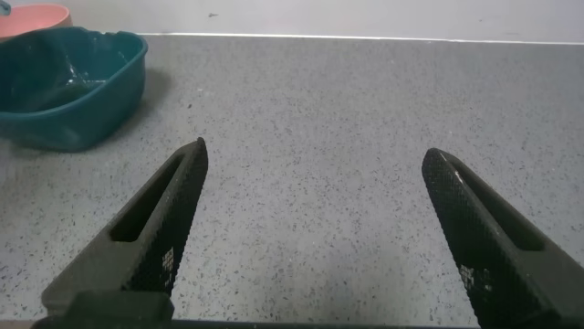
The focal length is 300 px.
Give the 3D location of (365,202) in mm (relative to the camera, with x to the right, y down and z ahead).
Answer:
(82, 37, 321)

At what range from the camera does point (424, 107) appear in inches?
17.38

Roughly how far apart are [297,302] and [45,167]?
1.121 feet

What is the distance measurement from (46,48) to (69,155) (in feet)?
0.637

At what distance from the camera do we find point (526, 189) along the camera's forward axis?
33.4 centimetres

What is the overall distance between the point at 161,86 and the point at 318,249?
375 millimetres

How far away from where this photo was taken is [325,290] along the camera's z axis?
25.5 centimetres

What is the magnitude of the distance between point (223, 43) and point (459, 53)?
457mm

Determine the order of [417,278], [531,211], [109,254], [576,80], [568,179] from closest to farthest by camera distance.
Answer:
[109,254]
[417,278]
[531,211]
[568,179]
[576,80]

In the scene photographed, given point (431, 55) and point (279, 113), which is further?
point (431, 55)

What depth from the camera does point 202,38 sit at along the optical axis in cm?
60.4

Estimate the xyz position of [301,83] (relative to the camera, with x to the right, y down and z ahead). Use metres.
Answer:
(0.019, -0.138, 0.486)

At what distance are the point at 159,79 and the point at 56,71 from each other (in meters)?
0.147

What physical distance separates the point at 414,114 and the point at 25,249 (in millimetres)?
485

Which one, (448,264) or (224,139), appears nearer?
(448,264)

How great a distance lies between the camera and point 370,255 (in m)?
0.278

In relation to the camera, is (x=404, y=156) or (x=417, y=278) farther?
(x=404, y=156)

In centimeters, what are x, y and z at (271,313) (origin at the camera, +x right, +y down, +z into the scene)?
(-1.5, 11.9, 24.2)

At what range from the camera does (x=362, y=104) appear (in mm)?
445

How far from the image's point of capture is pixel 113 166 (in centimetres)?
35.6

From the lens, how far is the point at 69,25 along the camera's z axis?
49.6cm

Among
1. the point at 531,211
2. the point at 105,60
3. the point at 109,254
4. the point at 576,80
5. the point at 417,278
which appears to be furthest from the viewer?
the point at 576,80

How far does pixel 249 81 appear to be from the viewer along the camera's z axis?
0.491 meters
